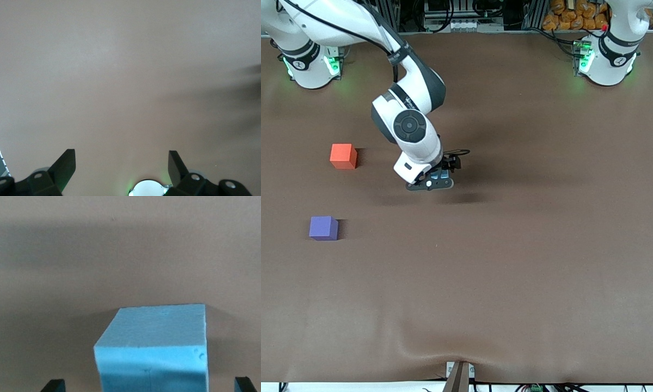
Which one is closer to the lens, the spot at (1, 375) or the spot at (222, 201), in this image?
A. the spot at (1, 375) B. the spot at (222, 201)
B
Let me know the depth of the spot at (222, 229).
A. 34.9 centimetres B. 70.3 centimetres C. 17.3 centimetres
C
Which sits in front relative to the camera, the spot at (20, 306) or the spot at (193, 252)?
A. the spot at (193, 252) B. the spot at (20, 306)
A
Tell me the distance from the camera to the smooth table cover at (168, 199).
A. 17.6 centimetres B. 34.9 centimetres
A
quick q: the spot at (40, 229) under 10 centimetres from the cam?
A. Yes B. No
B
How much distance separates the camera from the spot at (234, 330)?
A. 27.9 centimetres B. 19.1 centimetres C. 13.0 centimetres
B
